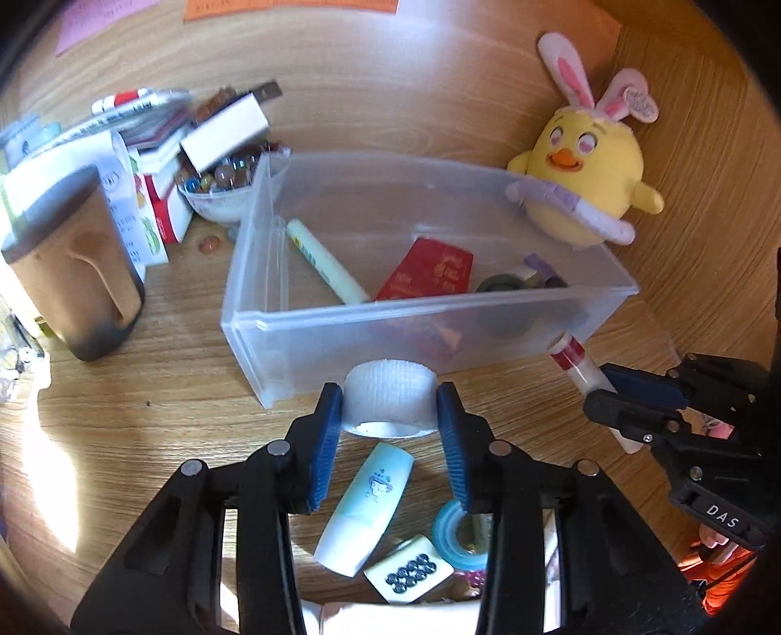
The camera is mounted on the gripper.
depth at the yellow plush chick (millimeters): 237
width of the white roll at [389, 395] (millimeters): 36
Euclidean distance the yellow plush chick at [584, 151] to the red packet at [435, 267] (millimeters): 223
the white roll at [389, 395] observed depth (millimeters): 108
